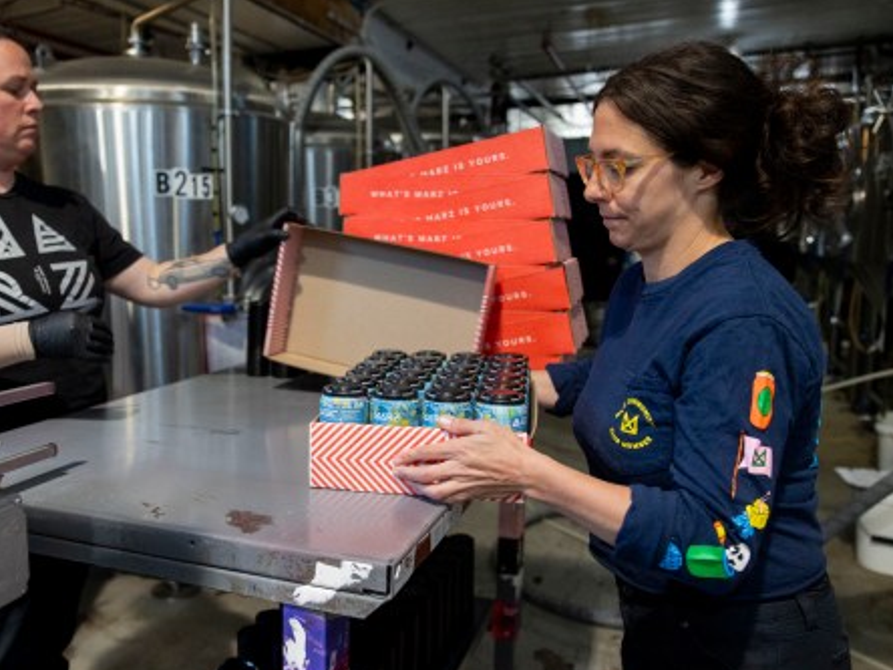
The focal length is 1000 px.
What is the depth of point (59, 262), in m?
2.067
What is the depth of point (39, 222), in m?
2.066
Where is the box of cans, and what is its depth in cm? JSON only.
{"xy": [409, 411], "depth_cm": 155.9}
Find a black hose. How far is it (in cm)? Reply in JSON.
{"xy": [887, 487], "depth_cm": 262.8}
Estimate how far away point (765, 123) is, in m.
1.516
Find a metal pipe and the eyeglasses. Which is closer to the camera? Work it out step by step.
Metal pipe: pixel (222, 77), depth ≈ 335.4 cm
Eyeglasses: pixel (610, 170), depth ≈ 154.2 cm
Depths: 154.2 < 335.4
Answer: eyeglasses
